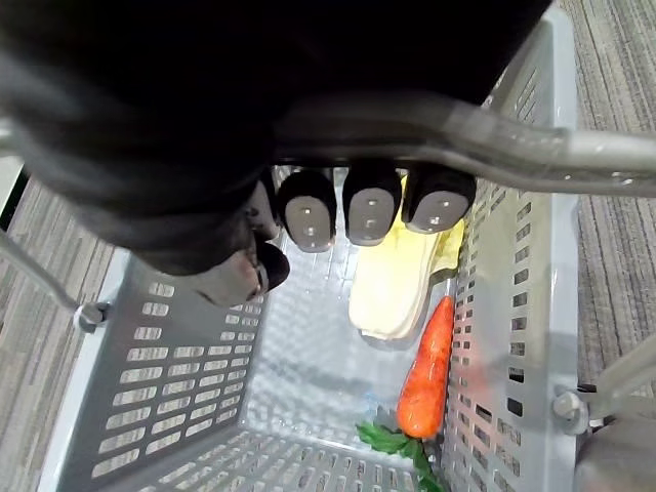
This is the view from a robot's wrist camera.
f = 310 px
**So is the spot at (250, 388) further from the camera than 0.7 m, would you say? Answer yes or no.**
no

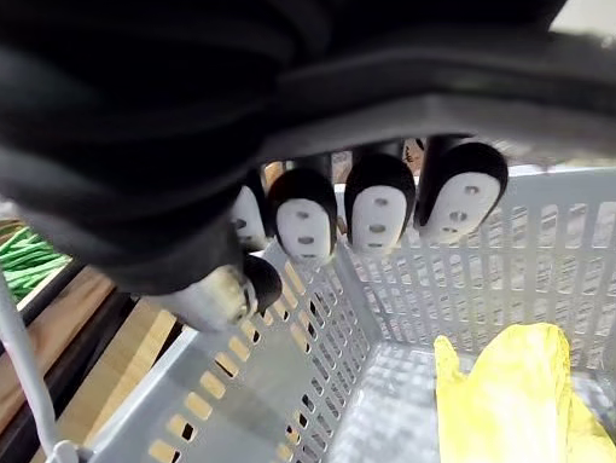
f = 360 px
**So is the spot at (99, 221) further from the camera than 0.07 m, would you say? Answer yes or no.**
no

